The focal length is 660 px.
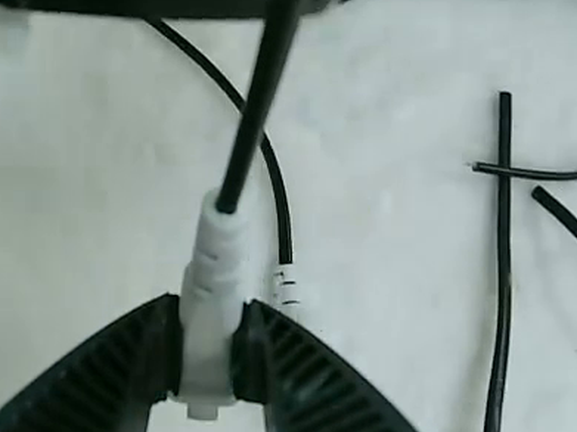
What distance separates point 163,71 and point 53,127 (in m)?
0.045

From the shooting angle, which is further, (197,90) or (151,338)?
(197,90)

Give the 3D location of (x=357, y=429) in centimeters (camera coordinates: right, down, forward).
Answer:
(1.0, 3.0, 9.4)

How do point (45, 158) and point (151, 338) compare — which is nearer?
point (151, 338)

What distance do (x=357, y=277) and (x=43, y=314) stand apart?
0.110m

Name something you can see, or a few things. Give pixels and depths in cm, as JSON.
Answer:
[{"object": "white two-prong plug", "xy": [208, 326], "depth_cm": 12.2}]

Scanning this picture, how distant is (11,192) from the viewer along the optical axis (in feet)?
0.757

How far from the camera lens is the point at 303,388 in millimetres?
104

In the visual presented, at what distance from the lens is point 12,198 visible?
23.0cm

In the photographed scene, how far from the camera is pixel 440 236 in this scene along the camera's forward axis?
0.242 m

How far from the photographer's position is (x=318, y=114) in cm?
24.9

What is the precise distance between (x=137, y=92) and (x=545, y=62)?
153 millimetres

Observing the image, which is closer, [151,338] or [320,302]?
[151,338]

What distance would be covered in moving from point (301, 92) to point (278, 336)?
0.149 m

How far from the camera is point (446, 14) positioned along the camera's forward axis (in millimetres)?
263

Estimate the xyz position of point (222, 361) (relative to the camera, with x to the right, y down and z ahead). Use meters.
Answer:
(-0.013, 0.028, 0.126)

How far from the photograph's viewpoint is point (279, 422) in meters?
0.097

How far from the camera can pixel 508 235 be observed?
0.795 ft
